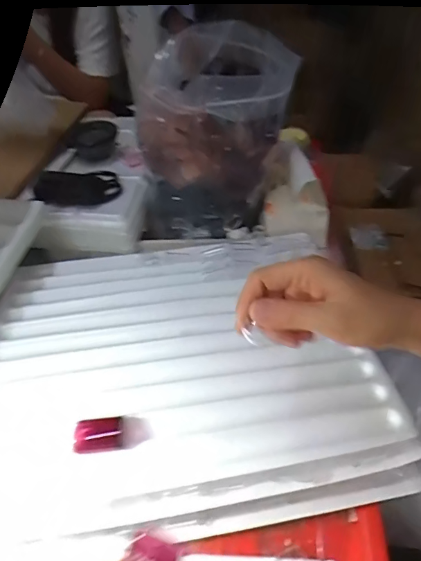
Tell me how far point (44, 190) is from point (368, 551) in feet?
1.865

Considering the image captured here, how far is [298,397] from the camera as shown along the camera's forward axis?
0.367m

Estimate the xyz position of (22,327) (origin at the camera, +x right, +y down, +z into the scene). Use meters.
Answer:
(-0.206, 0.051, 0.443)

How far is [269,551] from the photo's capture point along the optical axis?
33.7cm

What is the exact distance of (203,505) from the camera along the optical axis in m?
0.330

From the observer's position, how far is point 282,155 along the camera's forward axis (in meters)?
0.615

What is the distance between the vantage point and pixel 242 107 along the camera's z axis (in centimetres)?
45.1

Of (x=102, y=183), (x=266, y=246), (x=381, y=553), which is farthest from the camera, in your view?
(x=102, y=183)

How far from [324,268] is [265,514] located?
21.7cm

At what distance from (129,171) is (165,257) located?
20.2 cm

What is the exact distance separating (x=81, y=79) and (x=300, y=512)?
1.076 m

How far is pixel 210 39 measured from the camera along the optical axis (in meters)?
0.509

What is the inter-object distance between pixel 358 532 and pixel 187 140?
45.4cm

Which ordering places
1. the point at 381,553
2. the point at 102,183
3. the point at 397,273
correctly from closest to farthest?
the point at 381,553 → the point at 102,183 → the point at 397,273

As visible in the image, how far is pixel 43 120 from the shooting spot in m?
0.708

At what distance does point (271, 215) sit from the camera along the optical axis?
1.986 ft

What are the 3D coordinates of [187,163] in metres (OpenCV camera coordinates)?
(-0.030, -0.156, 0.541)

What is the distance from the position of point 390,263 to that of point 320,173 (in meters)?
0.369

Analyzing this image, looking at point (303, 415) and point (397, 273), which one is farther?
point (397, 273)

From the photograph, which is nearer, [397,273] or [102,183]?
[102,183]

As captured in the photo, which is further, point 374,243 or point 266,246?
point 374,243

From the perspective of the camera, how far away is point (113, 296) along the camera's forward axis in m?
0.479

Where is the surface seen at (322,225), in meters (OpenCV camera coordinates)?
(0.160, -0.079, 0.579)
